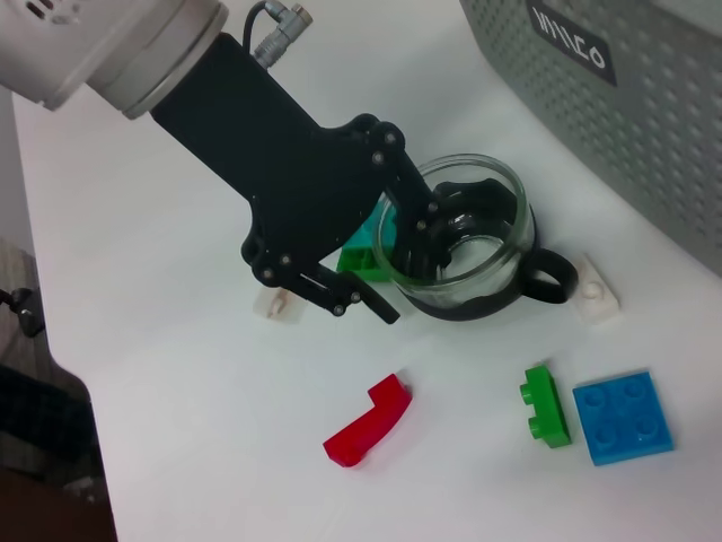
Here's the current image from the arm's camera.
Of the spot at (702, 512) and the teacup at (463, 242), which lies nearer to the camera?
spot at (702, 512)

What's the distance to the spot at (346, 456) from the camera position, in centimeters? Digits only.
32.2

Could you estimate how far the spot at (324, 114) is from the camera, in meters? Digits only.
0.476

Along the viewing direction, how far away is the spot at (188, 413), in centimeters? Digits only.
39.4

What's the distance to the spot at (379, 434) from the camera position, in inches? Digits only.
12.9

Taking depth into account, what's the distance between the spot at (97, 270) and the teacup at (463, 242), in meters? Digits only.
0.282

